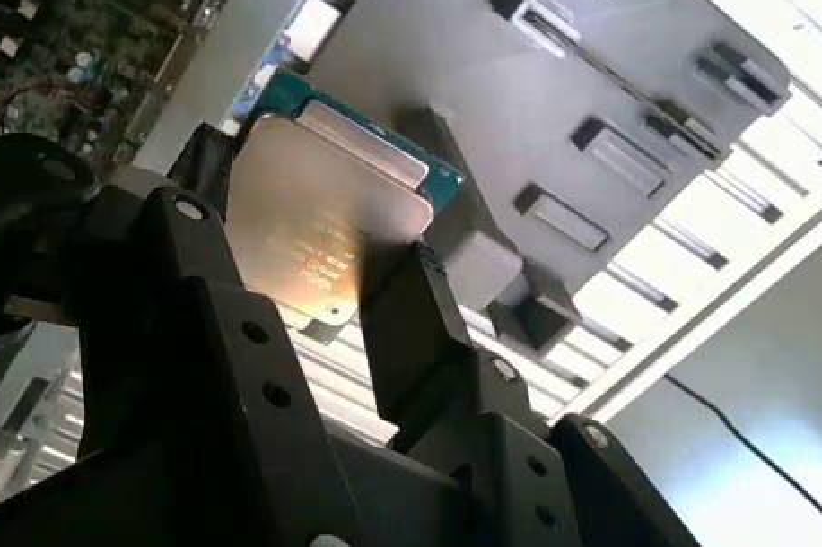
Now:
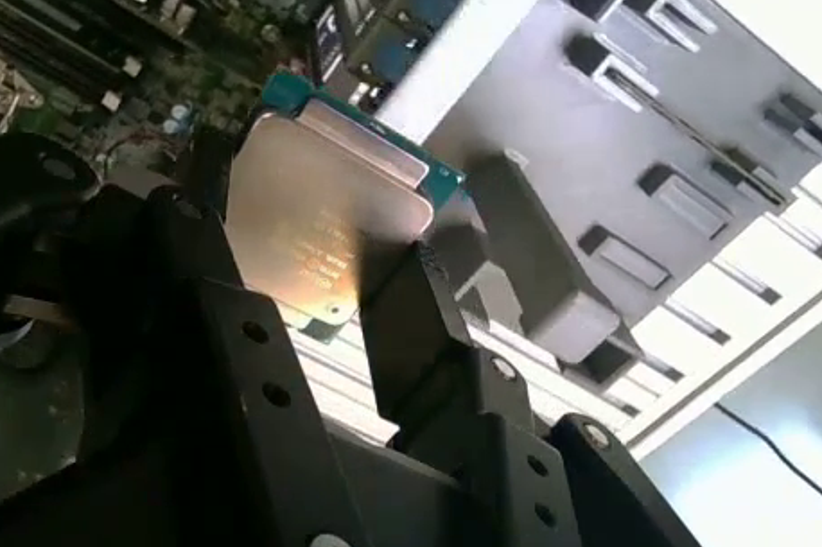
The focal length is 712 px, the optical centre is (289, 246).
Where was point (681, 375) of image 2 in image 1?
[629, 345]
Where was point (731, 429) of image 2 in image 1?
[682, 401]
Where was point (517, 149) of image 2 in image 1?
[442, 103]
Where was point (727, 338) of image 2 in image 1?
[675, 305]
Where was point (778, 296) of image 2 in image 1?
[725, 261]
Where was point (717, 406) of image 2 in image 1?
[666, 377]
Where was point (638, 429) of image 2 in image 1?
[588, 401]
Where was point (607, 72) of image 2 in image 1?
[526, 15]
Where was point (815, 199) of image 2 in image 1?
[756, 156]
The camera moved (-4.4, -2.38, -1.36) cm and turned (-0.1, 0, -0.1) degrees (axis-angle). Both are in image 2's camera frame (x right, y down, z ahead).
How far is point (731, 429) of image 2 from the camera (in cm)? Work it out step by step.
In image 1: (682, 401)
Lens distortion: small
With the camera's turn undone = (682, 401) rotated by (0.1, 0, 0.1) degrees = (682, 400)
Disparity in x = 682 - 731 = -49 px
Pixels from centre = 682 - 289 = 393 px
Depth = (focal length · move right - pixels from centre · move ahead) / disparity = (712 · (-4.4) - 393 · (-1.36)) / (-49) = (-3132.8 - (-534.48)) / (-49) = -2598.32 / (-49) = 53.0 cm
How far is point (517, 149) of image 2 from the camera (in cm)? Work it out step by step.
In image 1: (442, 103)
Lens distortion: small
With the camera's turn undone = (442, 103) rotated by (0.1, 0, 0.1) degrees = (442, 102)
Disparity in x = 442 - 517 = -75 px
Pixels from centre = 442 - 289 = 153 px
Depth = (focal length · move right - pixels from centre · move ahead) / disparity = (712 · (-4.4) - 153 · (-1.36)) / (-75) = (-3132.8 - (-208.08)) / (-75) = -2924.72 / (-75) = 39.0 cm
